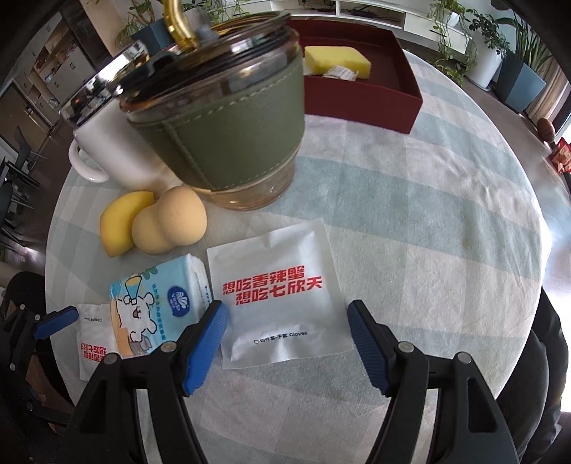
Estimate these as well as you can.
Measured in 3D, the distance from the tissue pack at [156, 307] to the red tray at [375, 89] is 8 inches.
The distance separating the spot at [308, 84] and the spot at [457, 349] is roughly 9 inches.
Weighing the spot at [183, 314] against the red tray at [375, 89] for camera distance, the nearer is the spot at [183, 314].
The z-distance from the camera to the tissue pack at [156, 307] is 4 inches.
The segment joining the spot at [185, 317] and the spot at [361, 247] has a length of 4 inches.
